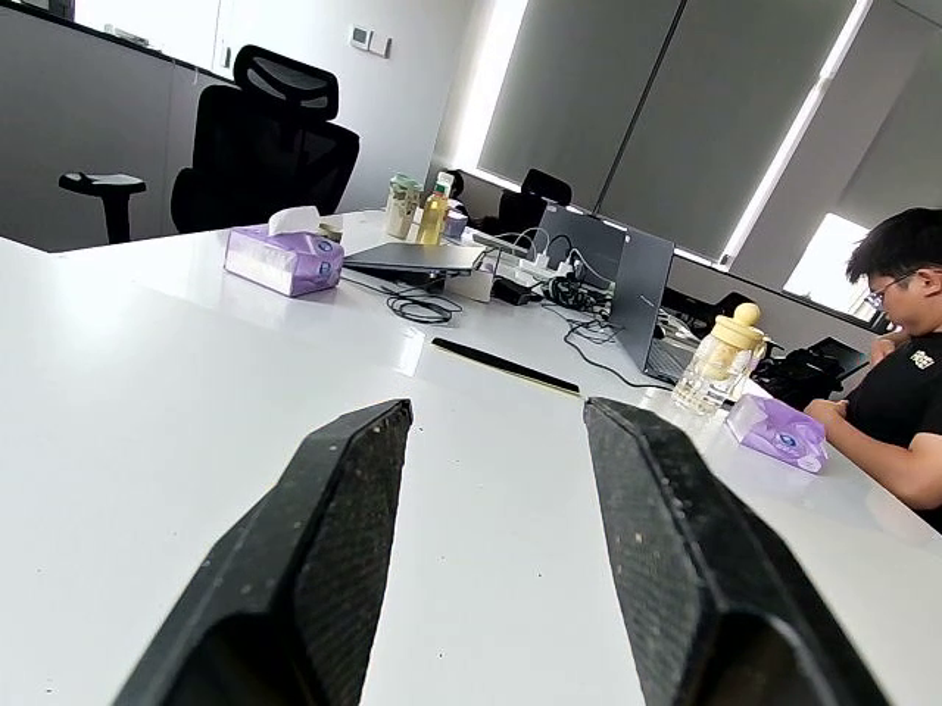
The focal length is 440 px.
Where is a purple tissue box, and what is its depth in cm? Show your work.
Location: (292, 264)
Opposite edges: (278, 291), (288, 235)
Span in the image = √((288 - 278)² + (291 - 235)²) = 57 px
Actual span ≈ 7.3 cm
Depth = focal length × actual span / span in the image = 440 × 7.3 / 57 = 56.4 cm
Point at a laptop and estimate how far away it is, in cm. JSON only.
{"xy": [642, 264], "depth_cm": 88.1}
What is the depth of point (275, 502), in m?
0.061
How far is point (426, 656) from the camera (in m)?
0.221
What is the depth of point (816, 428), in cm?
66.9
